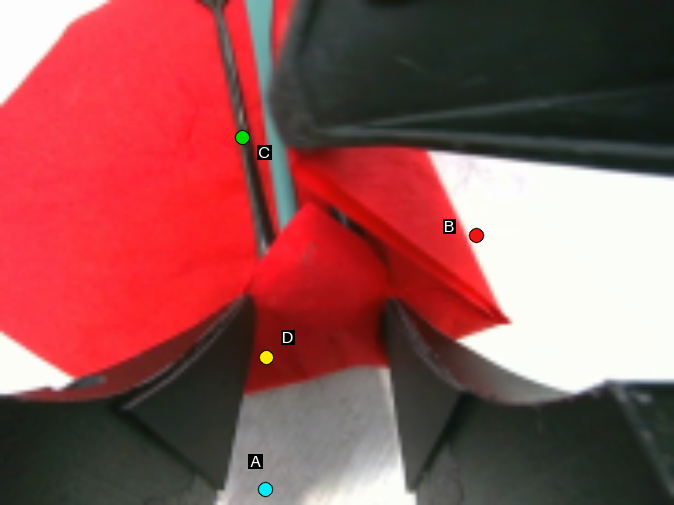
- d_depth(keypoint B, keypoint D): 2.7 centimetres
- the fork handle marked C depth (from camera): 15.9 centimetres
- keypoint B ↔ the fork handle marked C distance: 10.4 centimetres
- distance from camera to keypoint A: 14.4 centimetres
